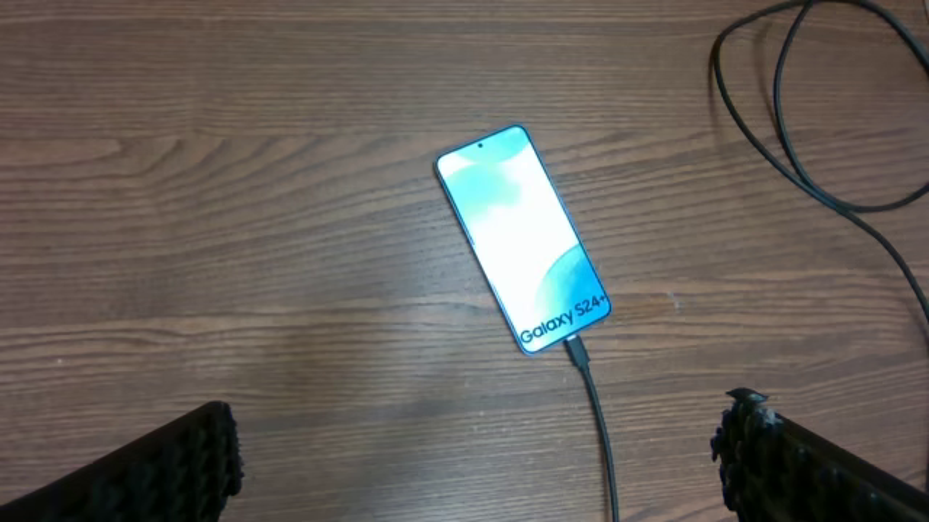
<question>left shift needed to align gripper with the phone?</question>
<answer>No.</answer>
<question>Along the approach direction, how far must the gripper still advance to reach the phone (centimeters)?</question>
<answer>25.4</answer>
